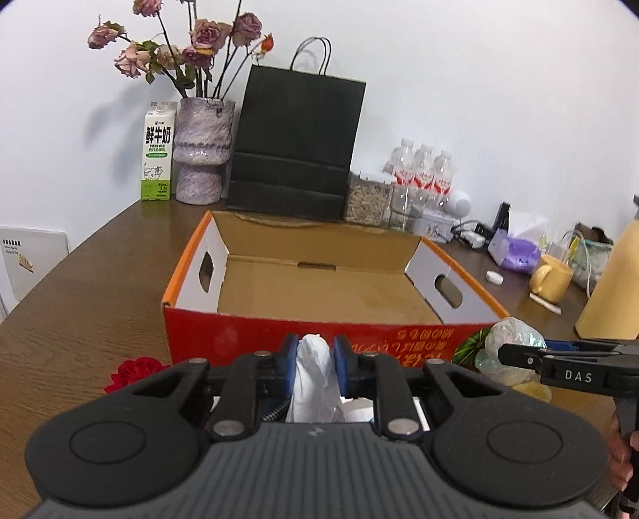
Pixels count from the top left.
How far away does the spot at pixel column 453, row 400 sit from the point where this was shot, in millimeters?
Looks like 67 mm.
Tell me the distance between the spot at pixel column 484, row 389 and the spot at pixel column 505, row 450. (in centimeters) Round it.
3 cm or so.
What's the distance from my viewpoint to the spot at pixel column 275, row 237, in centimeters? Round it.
That's 41 cm.
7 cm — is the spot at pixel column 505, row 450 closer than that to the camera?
Yes.
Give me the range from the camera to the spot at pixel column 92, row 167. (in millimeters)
624 mm.
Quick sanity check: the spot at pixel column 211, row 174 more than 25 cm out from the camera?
Yes.
